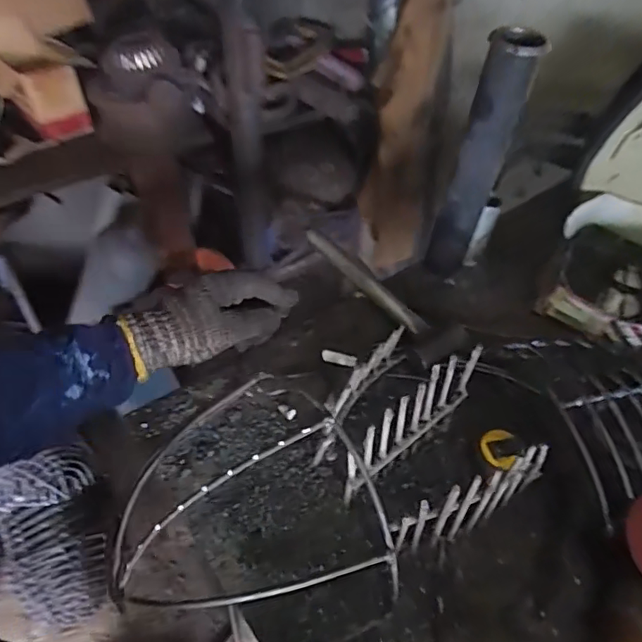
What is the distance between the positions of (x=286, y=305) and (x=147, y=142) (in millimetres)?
797

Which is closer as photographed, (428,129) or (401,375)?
(401,375)

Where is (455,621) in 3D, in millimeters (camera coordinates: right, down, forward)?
(109, 242, 423)

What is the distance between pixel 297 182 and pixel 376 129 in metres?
0.288

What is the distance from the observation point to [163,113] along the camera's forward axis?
1089mm

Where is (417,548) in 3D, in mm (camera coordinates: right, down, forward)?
(83, 196, 451)

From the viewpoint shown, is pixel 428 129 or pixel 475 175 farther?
pixel 428 129

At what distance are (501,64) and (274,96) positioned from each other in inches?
31.58

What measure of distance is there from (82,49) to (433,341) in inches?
43.02

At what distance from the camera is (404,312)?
600mm

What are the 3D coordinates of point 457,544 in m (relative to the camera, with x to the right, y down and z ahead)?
(0.120, 0.197, 0.463)

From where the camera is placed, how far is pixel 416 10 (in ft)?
3.034

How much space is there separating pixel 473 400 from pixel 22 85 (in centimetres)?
106.7

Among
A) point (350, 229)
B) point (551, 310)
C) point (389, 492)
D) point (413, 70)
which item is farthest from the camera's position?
point (350, 229)

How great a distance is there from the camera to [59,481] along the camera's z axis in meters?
1.208

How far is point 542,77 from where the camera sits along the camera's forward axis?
37.10 inches

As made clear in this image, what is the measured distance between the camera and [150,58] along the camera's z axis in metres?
1.053

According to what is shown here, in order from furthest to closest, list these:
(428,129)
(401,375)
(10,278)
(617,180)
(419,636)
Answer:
(10,278) > (428,129) > (617,180) > (401,375) > (419,636)

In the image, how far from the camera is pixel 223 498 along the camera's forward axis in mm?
471

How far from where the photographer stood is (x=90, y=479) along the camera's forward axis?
1.224m

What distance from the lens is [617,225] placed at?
2.376 feet

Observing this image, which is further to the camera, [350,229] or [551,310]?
[350,229]

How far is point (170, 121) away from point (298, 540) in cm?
95.2
